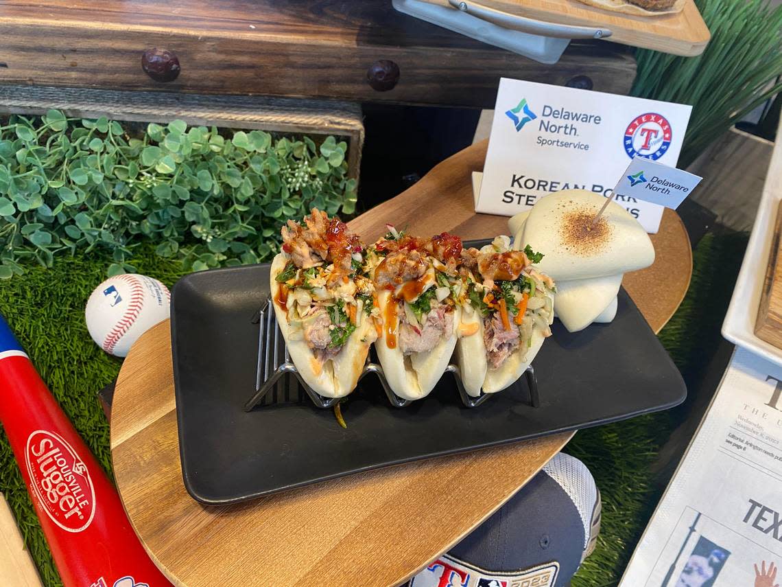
Q1. What does the baseball measure across, in centimeters? Tell me briefly.
A1. Probably around 7.2 cm.

Q2. What does the korean pork steamed bun seen at (584, 252) measure across, in centimeters? Tell me briefly.
A2. Probably around 10.3 cm.

Q3. What does the black rectangular plate measure across, in centimeters? Tell me briefly.
A3. Probably around 16.0 cm.

Q4. Between the white placard sign and the metal taco holder rack, what's closest to the camera? Tell me briefly.
A4. The metal taco holder rack is closer to the camera.

Q5. Depth check: which is nearer the camera, the black rectangular plate or the baseball? Tell me briefly.
A5. It's the black rectangular plate.

Q6. How far away does the korean pork steamed bun seen at (584, 252) sit from the point where this was shot, in centimeters? Tell me briefly.
A6. About 57.3 cm from the camera.

